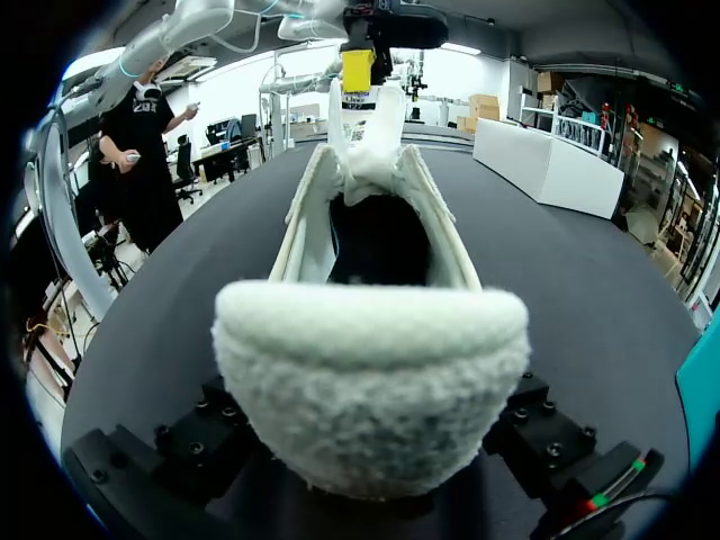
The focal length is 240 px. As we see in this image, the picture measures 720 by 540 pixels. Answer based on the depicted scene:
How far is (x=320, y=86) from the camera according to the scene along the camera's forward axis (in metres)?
1.212

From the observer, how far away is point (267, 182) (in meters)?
0.436

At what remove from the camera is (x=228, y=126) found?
90.11 inches

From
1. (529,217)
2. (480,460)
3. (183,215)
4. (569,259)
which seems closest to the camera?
(480,460)

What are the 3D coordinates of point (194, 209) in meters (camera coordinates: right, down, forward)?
(-2.570, -0.943, 2.492)

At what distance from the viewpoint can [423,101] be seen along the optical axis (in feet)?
9.754

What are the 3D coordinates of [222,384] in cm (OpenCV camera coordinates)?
(-5.4, 3.7, 6.3)

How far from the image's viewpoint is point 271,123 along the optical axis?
61.17 inches

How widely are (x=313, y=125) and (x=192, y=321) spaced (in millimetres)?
4366

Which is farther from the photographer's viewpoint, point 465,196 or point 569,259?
point 465,196

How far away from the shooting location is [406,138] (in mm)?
1033

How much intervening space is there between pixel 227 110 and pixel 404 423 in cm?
505.7

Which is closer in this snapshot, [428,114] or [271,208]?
[271,208]

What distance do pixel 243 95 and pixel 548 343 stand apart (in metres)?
5.006

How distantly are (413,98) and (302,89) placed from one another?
0.841 m

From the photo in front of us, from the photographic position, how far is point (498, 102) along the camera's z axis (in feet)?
5.061

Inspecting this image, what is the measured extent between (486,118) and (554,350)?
242.1cm

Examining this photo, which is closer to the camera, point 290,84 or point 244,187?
point 244,187

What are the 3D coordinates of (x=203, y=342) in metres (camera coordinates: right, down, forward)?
(-0.135, 0.051, 0.142)

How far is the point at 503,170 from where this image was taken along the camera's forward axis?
0.489 metres

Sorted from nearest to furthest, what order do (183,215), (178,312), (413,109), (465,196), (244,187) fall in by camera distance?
(178,312)
(465,196)
(244,187)
(183,215)
(413,109)

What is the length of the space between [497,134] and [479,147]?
117 millimetres

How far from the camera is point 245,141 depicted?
1.650m
